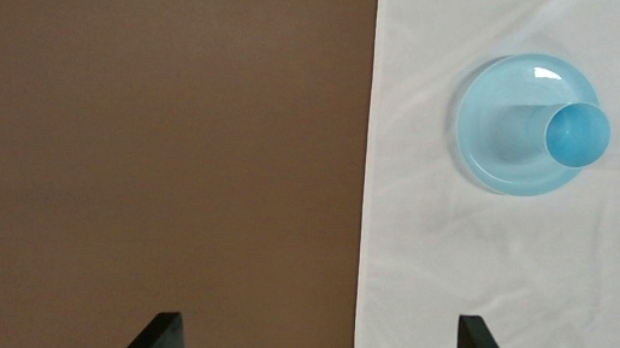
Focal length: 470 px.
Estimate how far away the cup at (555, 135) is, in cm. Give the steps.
Actual size: about 14.0 cm
Opposite edges: (489, 135), (609, 135)
Size in the image = 609 - 489 = 120 px
Distance = focal length * actual size / size in the image = 470 * 14.0 / 120 = 54.8 cm
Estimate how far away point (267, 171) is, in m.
0.64
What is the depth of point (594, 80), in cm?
59.3
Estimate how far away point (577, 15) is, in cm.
57.9
